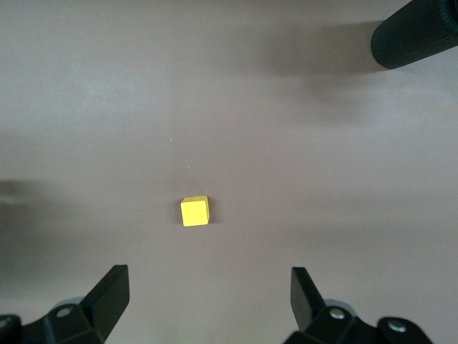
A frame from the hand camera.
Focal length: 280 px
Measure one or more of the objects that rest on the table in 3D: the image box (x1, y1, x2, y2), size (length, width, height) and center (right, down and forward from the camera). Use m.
yellow cube: [181, 196, 210, 226], [0.052, 0.052, 0.053], [-0.065, 0.076, 0.571] m

